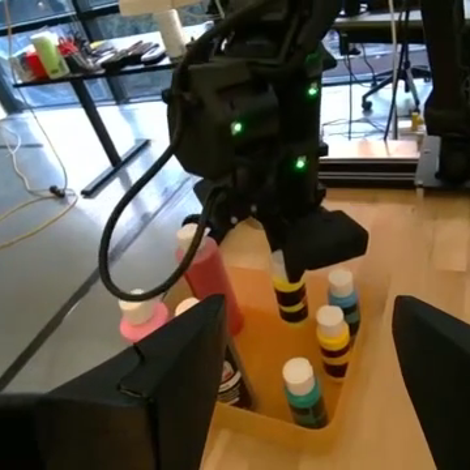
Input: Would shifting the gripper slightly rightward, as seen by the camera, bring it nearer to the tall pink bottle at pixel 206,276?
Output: no
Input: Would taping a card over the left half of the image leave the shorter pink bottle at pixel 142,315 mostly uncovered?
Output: no
